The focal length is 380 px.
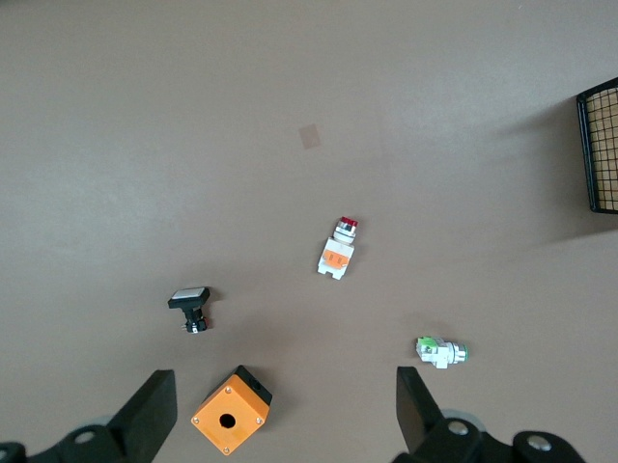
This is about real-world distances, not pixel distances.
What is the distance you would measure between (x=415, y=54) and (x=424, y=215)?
211 mm

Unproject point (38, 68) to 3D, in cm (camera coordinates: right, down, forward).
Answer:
(-38.0, -23.2, 51.5)

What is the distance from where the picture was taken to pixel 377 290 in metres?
0.526

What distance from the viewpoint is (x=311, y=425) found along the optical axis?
55.8 centimetres

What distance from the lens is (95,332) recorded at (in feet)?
1.838

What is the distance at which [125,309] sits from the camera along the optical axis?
1.813 feet

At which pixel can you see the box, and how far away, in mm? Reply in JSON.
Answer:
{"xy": [231, 411], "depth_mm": 494}

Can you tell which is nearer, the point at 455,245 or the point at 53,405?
the point at 455,245

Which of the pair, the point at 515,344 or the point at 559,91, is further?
the point at 515,344

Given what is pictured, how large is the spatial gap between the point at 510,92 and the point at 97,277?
630 millimetres

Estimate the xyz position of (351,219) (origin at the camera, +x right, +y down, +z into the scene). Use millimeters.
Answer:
(55, -22, 514)

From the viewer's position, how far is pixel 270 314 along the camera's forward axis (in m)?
0.540

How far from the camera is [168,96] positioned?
1.670ft

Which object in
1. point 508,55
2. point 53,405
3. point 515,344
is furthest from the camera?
point 53,405

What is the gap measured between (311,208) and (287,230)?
0.147 ft

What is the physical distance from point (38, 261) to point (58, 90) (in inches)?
9.86

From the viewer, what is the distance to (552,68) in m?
0.475

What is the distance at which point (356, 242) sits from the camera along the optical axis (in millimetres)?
519
